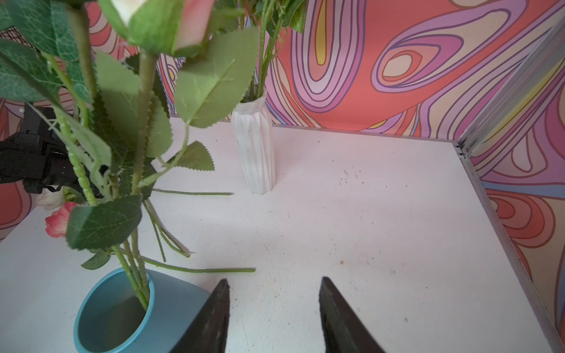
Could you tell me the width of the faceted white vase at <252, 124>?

My estimate is 7.2 cm.

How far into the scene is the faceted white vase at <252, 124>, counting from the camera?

About 36.8 cm.

